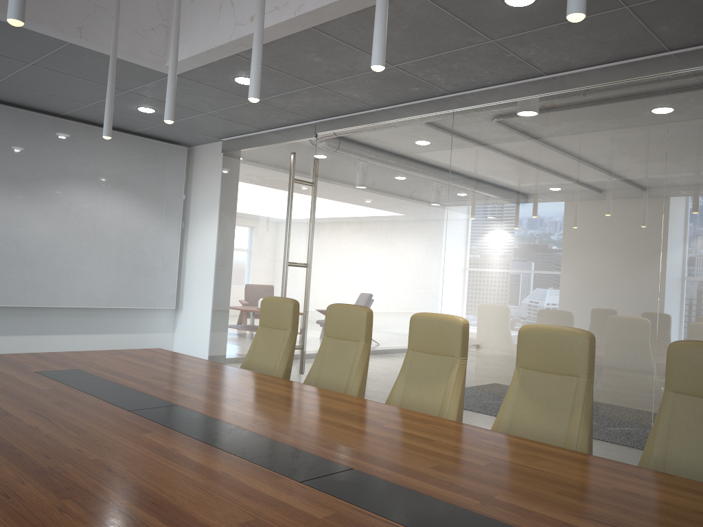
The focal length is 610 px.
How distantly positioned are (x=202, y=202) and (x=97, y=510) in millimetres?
7814

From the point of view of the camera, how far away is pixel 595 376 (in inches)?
195

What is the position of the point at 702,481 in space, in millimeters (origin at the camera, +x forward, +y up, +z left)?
(2726, -976, -1572)

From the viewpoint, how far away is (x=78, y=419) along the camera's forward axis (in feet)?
8.70

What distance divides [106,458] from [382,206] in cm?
485

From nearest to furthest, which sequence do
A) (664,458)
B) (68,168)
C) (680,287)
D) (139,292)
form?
(664,458)
(680,287)
(68,168)
(139,292)

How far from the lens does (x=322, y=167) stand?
24.1ft

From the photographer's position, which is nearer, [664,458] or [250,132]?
[664,458]

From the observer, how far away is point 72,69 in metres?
6.10

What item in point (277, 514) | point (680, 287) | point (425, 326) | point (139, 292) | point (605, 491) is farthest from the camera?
point (139, 292)

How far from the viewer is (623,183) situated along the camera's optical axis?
489 cm

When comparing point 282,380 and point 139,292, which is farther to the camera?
point 139,292

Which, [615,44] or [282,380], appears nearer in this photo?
[282,380]

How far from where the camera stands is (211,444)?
7.88ft

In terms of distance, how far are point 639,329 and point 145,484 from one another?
4.04 metres

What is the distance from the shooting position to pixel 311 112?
23.3ft

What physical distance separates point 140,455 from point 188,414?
68 cm

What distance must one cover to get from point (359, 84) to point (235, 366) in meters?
4.26

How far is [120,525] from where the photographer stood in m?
1.60

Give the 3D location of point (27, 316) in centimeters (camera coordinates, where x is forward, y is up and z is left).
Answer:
(793, -69, 422)

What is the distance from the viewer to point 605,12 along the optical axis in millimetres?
4104

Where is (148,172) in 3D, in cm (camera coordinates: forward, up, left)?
(887, 133, 296)

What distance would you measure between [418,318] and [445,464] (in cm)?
171
